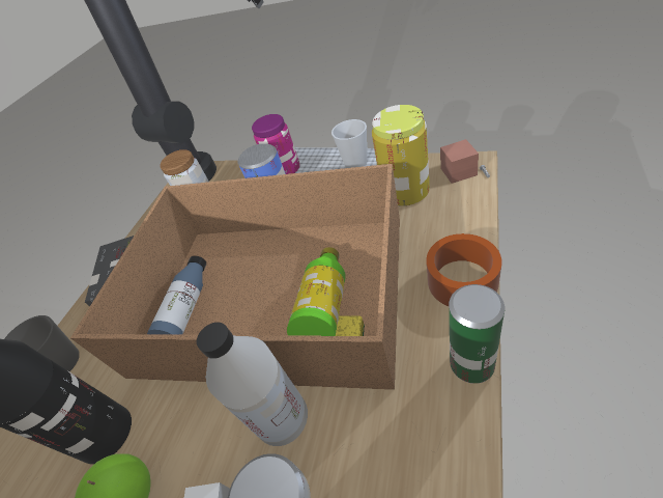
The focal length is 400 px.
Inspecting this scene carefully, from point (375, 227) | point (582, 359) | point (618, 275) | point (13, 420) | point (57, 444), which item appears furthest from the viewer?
point (618, 275)

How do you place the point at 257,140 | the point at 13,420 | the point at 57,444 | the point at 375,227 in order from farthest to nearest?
the point at 257,140 → the point at 375,227 → the point at 57,444 → the point at 13,420

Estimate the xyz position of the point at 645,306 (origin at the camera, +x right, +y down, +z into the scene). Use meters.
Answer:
(1.067, 0.195, 1.352)

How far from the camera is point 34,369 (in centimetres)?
41.6

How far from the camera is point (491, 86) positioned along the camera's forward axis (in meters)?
2.486

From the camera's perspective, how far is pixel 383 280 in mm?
461

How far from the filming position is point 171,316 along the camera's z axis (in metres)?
0.595

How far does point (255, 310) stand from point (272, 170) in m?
0.256

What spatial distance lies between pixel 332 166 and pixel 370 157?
8.2 cm

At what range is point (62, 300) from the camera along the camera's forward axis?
2.035 meters

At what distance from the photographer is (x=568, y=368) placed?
127.4cm

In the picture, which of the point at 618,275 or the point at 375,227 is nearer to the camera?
the point at 375,227

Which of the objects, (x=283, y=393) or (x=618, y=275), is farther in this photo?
(x=618, y=275)

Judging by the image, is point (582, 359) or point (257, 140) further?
point (582, 359)

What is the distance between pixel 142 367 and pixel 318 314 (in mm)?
269

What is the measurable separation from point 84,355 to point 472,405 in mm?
592

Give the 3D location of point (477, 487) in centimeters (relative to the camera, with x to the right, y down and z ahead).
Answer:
(15.0, 24.4, 40.9)

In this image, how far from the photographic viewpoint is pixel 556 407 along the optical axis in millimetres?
1207

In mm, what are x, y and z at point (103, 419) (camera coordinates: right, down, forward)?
(-284, 212, 495)

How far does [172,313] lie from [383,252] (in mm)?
336

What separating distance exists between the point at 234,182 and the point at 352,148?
0.240 meters

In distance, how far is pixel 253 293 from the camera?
64.9cm

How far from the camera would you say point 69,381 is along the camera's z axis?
1.509ft
